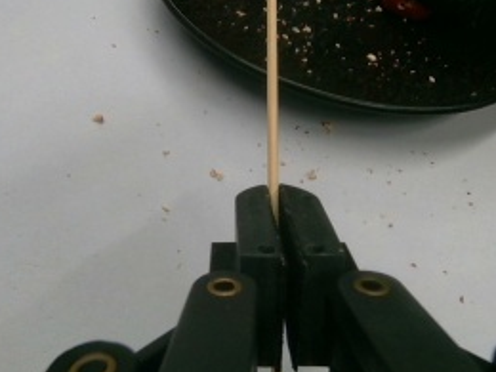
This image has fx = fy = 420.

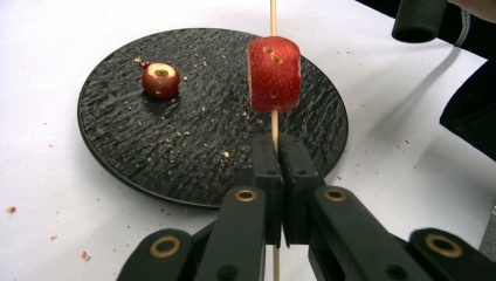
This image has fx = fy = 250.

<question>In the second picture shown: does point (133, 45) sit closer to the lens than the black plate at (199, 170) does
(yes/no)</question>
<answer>No</answer>
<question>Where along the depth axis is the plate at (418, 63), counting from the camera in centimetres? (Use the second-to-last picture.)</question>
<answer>20.2 cm</answer>
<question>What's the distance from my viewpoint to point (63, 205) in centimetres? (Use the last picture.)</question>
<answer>15.1 cm</answer>
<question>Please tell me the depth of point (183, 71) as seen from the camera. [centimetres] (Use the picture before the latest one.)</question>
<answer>19.2 cm</answer>
